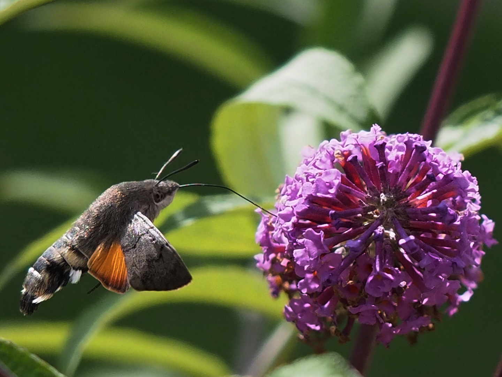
Longest visible extent of the moth body?
About 0.038 m

So how far away from us is the moth body in this picture?
About 0.203 m

